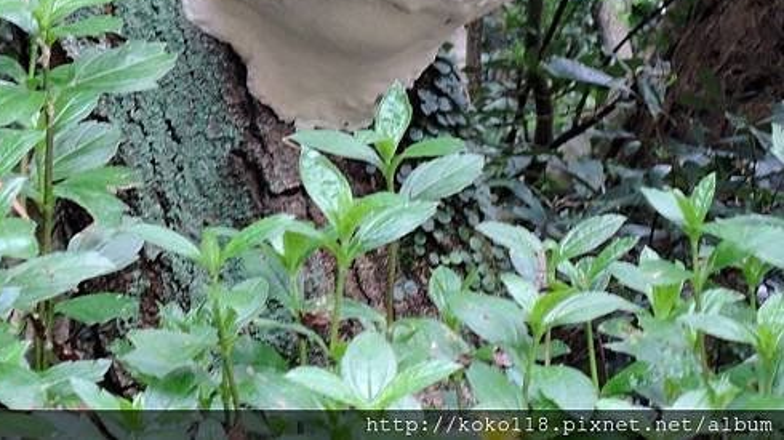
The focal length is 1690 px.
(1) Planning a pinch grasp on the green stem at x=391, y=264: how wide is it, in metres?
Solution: 0.006
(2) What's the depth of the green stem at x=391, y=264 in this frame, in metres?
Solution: 1.220
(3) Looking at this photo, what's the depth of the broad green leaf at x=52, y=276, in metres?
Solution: 1.063
